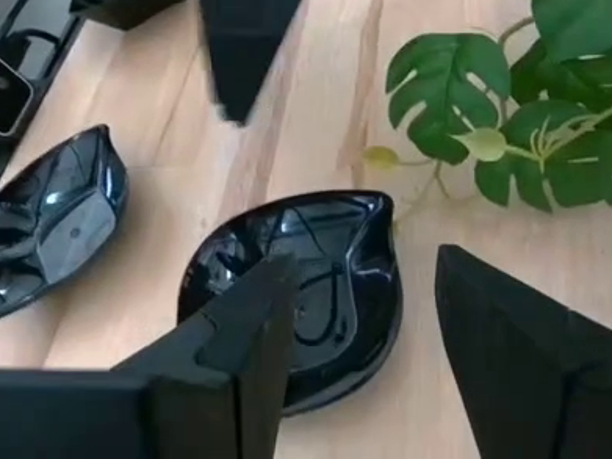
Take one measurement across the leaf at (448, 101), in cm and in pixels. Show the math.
Physical size: about 4.7 cm
Edges: (448, 35), (448, 162)
Size in the image = 162 - 35 = 127 px
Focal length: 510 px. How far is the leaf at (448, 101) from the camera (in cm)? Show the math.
Depth = focal length * physical size / size in the image = 510 * 4.7 / 127 = 18.9 cm
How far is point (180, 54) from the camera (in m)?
0.330
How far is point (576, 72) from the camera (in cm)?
16.1
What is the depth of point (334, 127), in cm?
26.1
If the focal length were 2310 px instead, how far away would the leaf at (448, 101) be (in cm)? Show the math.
Depth = focal length * physical size / size in the image = 2310 * 4.7 / 127 = 85.5 cm
